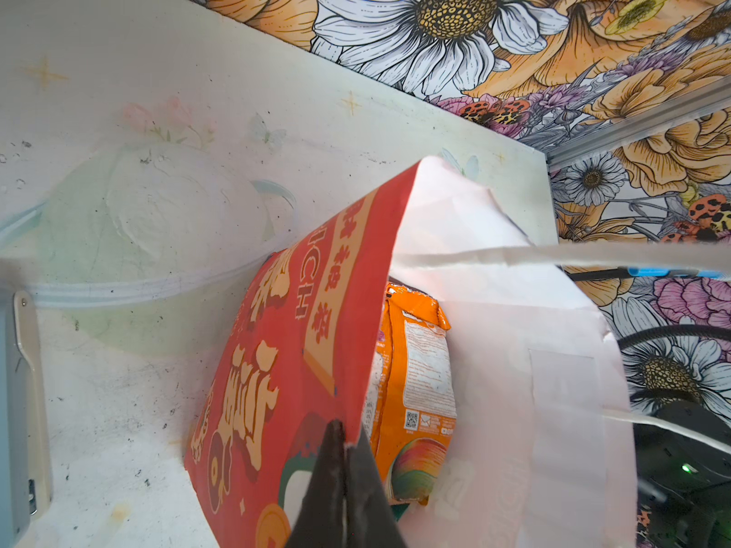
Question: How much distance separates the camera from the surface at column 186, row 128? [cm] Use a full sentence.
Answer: The z-distance from the camera to the surface at column 186, row 128 is 30.4 centimetres.

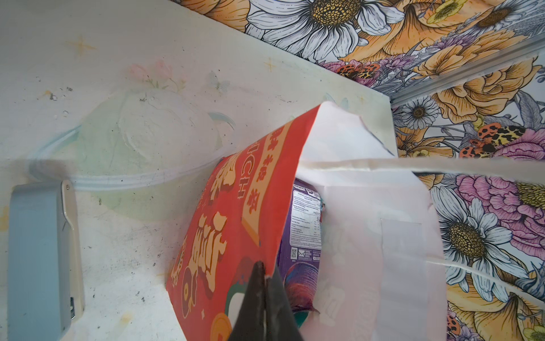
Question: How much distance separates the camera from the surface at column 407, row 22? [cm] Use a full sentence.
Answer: The z-distance from the camera to the surface at column 407, row 22 is 44.2 centimetres.

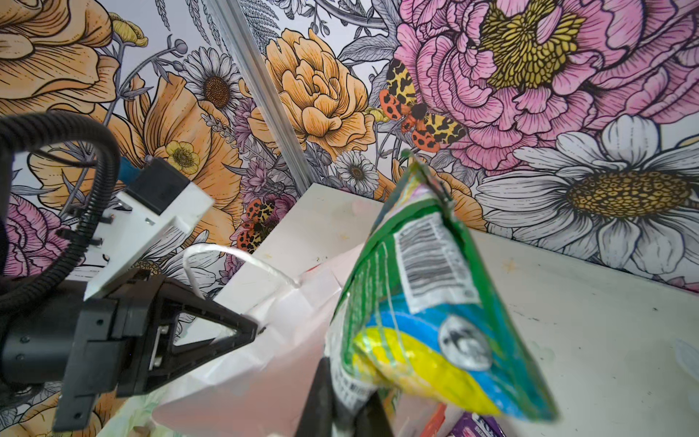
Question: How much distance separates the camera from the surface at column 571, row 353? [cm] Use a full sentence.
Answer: The z-distance from the camera to the surface at column 571, row 353 is 34.0 centimetres.

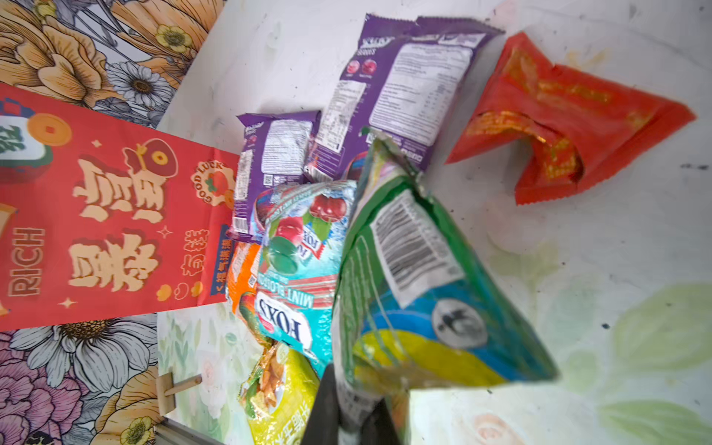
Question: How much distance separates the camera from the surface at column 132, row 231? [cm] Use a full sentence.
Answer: The z-distance from the camera to the surface at column 132, row 231 is 27.5 centimetres.

